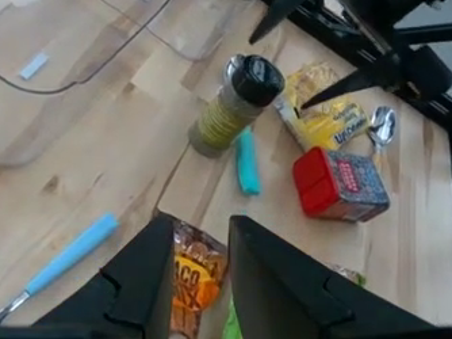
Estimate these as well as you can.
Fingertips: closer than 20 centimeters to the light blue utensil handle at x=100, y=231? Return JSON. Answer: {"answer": false}
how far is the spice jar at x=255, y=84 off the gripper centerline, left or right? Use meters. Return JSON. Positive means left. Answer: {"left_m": -0.07}
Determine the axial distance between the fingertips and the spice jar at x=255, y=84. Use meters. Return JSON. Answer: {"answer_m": 0.27}
